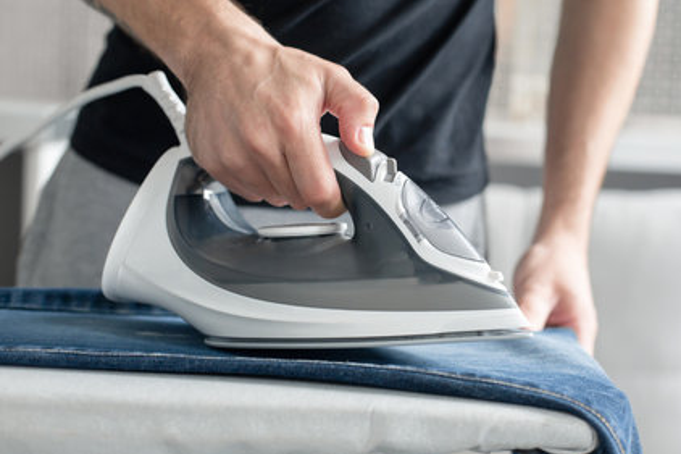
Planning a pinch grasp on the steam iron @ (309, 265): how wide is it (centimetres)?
around 14.1 cm
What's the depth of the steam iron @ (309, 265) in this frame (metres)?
around 1.009 m
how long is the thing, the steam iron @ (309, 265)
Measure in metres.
around 0.265 m
